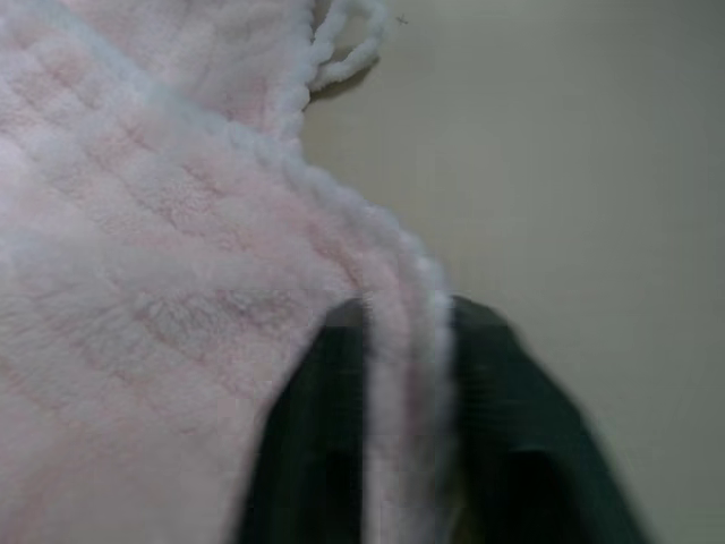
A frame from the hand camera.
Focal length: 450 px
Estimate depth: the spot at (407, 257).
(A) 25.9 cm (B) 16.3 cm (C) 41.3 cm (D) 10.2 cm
(D)
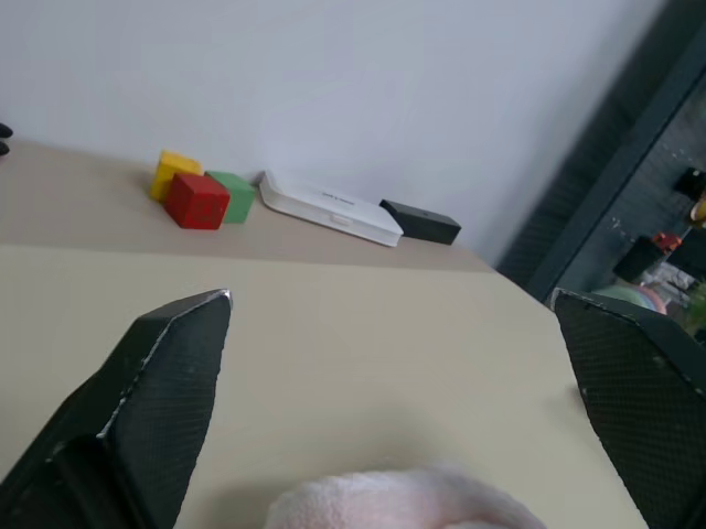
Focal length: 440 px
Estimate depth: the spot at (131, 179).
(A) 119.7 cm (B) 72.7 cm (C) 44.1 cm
(C)
